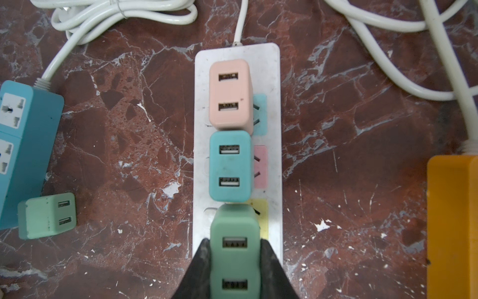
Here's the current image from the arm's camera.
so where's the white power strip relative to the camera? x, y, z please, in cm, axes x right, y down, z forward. (3.7, -6.9, 14.6)
